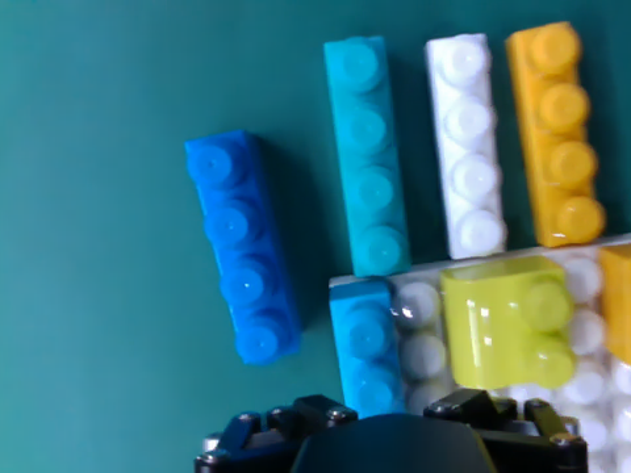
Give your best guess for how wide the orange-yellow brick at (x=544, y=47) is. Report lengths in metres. Roughly 0.036 metres.
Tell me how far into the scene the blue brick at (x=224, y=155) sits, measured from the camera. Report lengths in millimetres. That's 293 millimetres.
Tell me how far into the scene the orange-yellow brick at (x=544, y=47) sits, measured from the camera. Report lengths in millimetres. I'd say 320 millimetres.
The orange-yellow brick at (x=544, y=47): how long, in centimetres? Roughly 11.9 centimetres at its longest.
